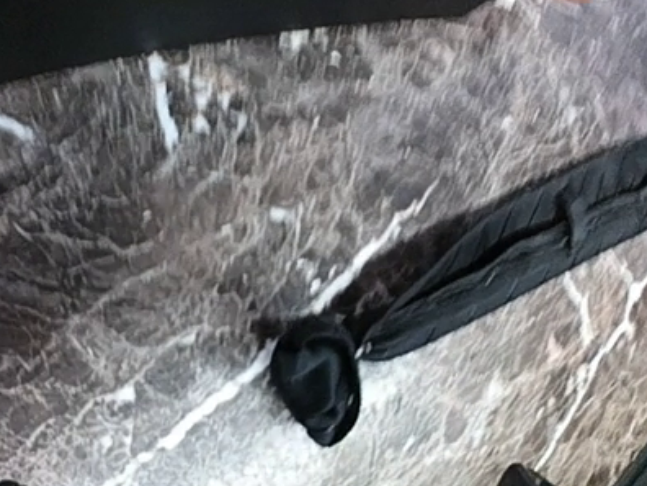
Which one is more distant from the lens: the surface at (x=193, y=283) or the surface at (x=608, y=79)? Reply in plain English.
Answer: Comparing the surface at (x=193, y=283) with the surface at (x=608, y=79), the object at greater depth is the surface at (x=608, y=79).
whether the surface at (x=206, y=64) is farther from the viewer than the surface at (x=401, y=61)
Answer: no
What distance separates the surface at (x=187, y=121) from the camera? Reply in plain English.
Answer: The depth of the surface at (x=187, y=121) is 8.4 inches.
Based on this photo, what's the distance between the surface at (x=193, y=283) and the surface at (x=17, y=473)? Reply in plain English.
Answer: A straight line from the surface at (x=193, y=283) to the surface at (x=17, y=473) would be 3.9 inches long.
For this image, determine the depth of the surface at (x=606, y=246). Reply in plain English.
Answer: As far as I can tell, the surface at (x=606, y=246) is 13.5 inches from the camera.
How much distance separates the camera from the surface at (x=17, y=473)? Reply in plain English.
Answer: Along the camera's viewing axis, the surface at (x=17, y=473) is 6.6 inches out.
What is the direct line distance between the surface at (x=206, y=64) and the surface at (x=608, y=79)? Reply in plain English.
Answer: Measured point to point, the surface at (x=206, y=64) and the surface at (x=608, y=79) are 12.2 inches apart.
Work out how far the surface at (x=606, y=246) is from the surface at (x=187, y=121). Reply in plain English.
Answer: The distance separating the surface at (x=606, y=246) and the surface at (x=187, y=121) is roughly 11.1 inches.
